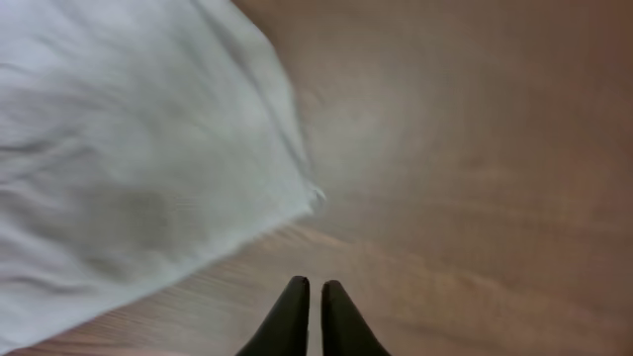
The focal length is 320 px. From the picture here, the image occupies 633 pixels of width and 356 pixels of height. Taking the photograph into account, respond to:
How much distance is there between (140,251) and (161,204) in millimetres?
49

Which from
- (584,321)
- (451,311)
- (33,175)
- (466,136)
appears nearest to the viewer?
(33,175)

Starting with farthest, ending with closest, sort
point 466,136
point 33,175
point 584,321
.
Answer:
1. point 584,321
2. point 466,136
3. point 33,175

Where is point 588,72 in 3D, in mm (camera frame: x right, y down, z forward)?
(303, -118, 354)

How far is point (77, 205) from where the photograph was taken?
281 mm

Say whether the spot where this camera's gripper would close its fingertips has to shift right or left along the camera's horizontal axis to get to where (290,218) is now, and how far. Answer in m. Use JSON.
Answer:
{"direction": "left", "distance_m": 0.026}

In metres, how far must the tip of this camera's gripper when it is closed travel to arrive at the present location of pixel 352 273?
0.26

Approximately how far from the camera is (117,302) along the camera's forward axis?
300 mm

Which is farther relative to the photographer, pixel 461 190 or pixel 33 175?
pixel 461 190

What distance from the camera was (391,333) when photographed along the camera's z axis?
0.36 meters

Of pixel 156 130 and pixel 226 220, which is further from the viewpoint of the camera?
pixel 226 220

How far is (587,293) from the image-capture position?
1.318 ft

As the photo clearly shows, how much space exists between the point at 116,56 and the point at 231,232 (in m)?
0.18

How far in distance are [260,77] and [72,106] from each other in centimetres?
16.0

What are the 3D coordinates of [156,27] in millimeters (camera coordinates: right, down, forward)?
(-137, -130, 272)

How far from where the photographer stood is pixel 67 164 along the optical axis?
275mm

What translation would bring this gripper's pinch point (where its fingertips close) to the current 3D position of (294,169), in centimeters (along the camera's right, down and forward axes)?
(-2.2, -4.3, 21.6)

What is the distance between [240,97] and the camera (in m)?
0.29

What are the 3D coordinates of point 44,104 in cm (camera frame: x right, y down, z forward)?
(-22.9, -6.2, 26.6)

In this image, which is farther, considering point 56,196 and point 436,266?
point 436,266

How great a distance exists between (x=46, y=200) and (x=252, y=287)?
19.8 centimetres

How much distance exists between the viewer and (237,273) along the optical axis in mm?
317

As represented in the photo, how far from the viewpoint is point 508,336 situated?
1.280 ft

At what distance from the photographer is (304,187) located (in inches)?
12.45

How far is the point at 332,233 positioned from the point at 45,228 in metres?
0.26

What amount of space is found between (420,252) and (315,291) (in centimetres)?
12.2

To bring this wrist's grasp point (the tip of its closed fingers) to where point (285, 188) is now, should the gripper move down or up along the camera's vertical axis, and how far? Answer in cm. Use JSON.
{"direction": "up", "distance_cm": 2.4}
